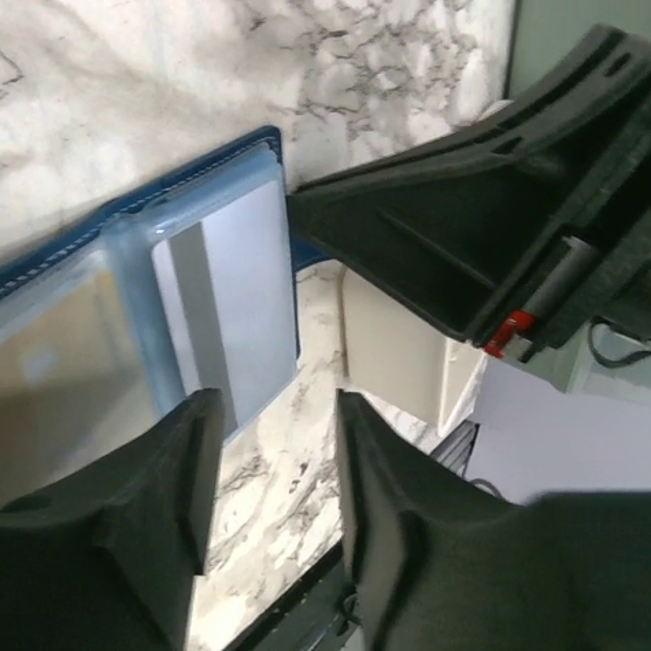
left or right the card holder at (10, 383): left
